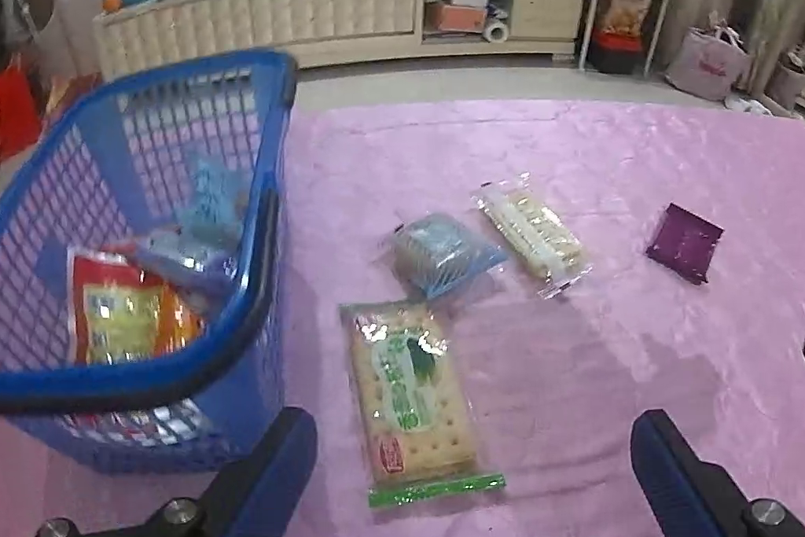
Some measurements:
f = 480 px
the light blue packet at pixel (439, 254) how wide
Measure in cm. 5.9 centimeters
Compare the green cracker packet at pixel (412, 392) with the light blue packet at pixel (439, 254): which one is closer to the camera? the green cracker packet
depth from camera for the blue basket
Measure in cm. 23.1 centimeters
